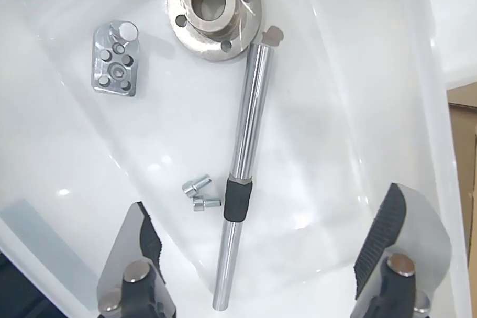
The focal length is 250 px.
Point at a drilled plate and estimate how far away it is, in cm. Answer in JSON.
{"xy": [115, 60], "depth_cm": 16.1}
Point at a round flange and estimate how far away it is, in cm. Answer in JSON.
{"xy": [215, 16], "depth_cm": 14.9}
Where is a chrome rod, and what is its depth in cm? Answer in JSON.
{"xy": [245, 128], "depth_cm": 18.1}
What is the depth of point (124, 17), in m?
0.15
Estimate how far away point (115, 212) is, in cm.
20.9
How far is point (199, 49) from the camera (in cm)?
15.9
